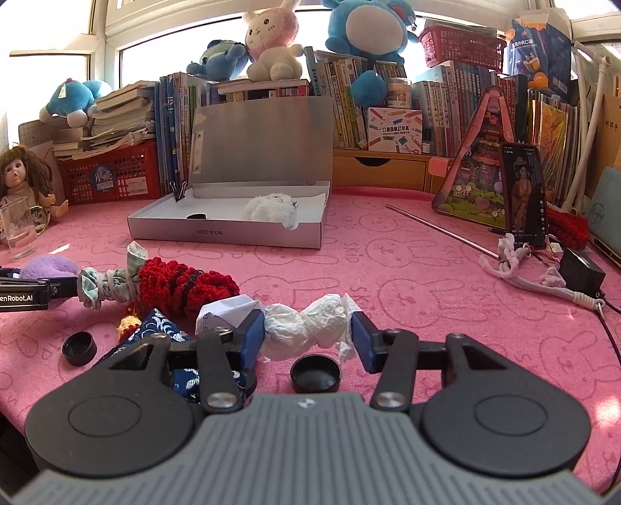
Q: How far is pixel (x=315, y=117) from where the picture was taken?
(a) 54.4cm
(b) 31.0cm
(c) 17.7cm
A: (a) 54.4cm
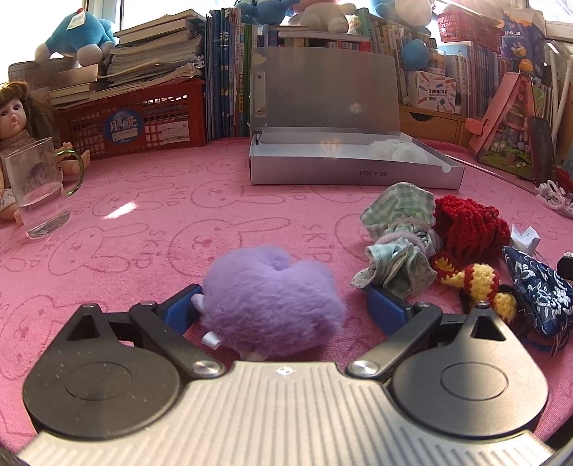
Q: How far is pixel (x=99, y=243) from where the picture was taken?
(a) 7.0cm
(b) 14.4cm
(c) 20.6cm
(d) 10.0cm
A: (c) 20.6cm
